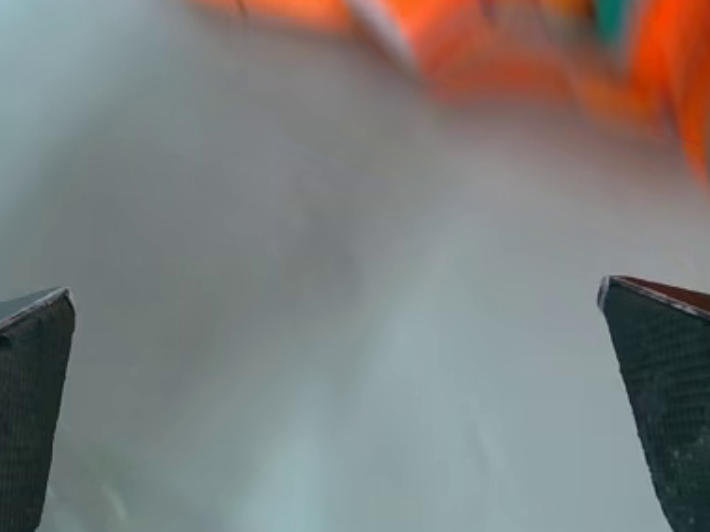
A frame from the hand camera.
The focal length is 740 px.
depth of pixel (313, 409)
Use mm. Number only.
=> 163
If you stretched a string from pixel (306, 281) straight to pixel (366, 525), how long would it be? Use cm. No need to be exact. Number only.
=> 6
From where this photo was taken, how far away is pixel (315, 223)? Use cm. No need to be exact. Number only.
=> 18
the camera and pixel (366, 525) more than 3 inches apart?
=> Yep
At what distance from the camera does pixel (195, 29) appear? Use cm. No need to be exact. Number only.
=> 21
